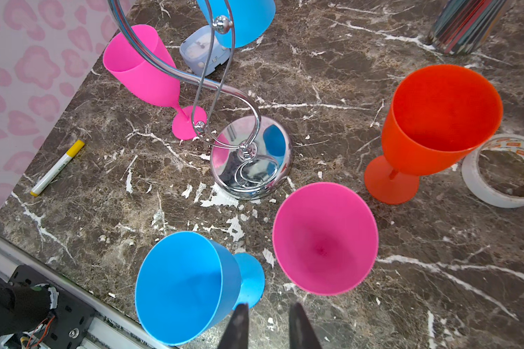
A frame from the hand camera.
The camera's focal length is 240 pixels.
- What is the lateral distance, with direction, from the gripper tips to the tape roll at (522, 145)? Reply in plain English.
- Should be 0.347 meters right.
